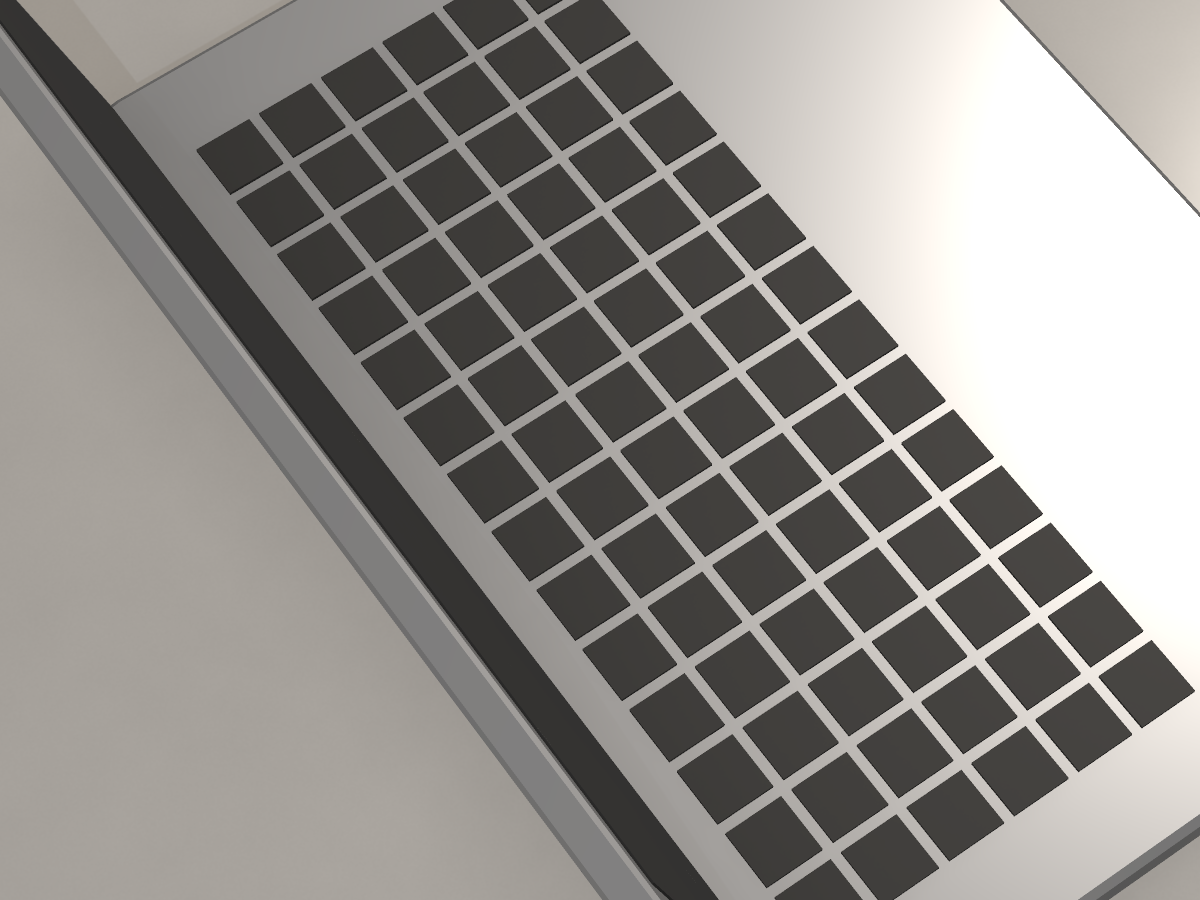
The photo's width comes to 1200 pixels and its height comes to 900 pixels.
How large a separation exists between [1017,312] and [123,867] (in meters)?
0.26

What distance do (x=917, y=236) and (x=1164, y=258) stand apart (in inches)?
2.44

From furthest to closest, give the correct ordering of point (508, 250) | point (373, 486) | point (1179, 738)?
point (508, 250)
point (1179, 738)
point (373, 486)

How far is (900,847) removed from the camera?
79.4 centimetres

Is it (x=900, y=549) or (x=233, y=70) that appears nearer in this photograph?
(x=900, y=549)

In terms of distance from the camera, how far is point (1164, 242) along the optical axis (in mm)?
869

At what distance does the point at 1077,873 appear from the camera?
2.598 feet

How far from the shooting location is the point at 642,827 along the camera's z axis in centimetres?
70.3

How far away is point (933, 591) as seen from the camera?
2.706 feet

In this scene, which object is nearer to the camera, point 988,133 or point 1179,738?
point 1179,738

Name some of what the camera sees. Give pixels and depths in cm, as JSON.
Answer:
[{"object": "laptop", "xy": [713, 410], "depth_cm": 84.7}]

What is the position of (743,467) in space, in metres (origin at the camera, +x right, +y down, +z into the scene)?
(0.035, 0.004, 0.839)

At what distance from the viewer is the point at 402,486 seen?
2.715ft

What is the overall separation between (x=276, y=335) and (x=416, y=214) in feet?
0.29

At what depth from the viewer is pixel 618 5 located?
2.963 feet

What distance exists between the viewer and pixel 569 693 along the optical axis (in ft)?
2.67

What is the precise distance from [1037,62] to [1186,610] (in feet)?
0.52

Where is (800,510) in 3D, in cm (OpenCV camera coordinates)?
(4.8, 1.5, 83.4)
